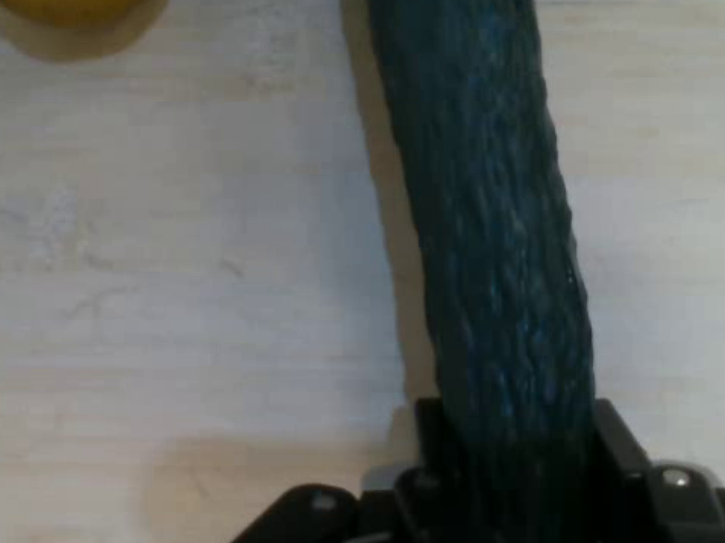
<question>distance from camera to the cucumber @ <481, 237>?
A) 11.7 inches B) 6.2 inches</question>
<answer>B)</answer>
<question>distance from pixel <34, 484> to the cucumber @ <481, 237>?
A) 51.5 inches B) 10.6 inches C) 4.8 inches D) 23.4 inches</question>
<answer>C)</answer>
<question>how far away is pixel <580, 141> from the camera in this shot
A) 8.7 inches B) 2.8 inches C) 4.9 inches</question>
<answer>A)</answer>
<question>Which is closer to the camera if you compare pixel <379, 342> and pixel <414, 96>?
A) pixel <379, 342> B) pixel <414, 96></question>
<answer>B)</answer>
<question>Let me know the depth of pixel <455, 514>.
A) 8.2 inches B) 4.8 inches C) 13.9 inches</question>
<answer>B)</answer>
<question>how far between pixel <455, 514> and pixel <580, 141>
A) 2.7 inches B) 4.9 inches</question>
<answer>B)</answer>
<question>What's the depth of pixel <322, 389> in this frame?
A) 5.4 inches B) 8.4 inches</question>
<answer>B)</answer>
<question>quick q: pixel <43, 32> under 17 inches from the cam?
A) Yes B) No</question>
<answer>A)</answer>
